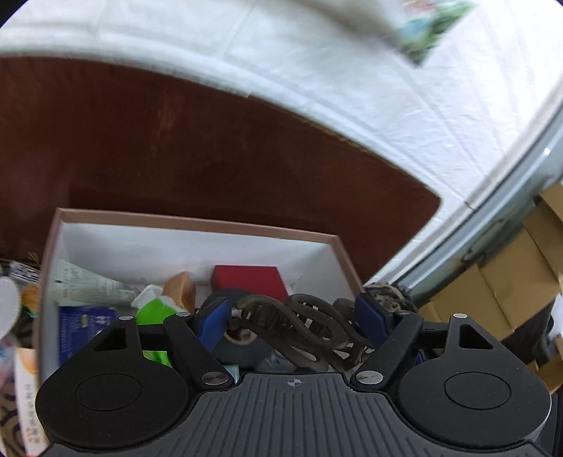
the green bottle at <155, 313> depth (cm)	16.4
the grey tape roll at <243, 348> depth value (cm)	20.6
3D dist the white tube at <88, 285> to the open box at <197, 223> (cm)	11.6
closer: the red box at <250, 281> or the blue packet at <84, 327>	blue packet
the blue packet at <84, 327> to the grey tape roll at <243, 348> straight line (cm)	13.7
